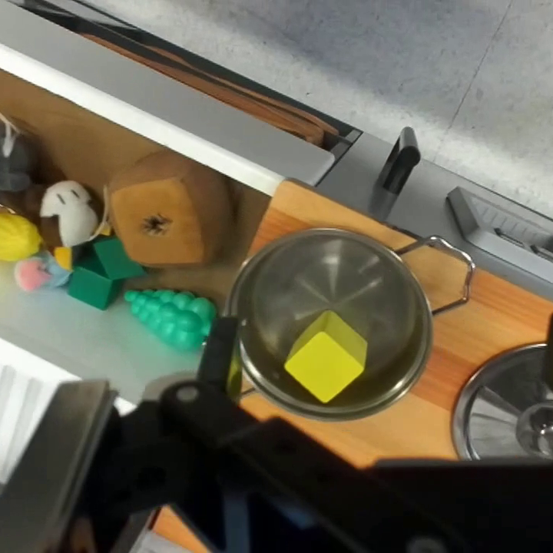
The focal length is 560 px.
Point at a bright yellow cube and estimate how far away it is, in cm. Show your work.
Position in the image: (325, 360)
Edges: (301, 386), (353, 329)
Size in pixels = sqrt((353 - 301)^2 + (386 - 329)^2) = 77 px
Physical size ≈ 3.9 cm
Depth = focal length * physical size / size in pixels = 560 * 3.9 / 77 = 28.4 cm
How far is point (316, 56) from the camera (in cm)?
78.9
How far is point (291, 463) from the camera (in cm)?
8.5
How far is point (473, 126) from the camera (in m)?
0.787
